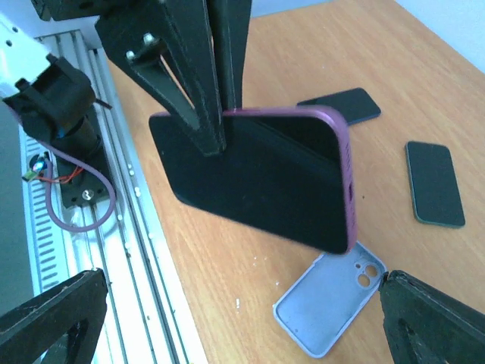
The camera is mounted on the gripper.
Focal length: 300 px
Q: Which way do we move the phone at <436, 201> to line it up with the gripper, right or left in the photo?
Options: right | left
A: left
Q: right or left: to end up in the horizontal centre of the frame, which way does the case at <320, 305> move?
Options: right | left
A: left
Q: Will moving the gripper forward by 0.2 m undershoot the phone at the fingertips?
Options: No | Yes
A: Yes
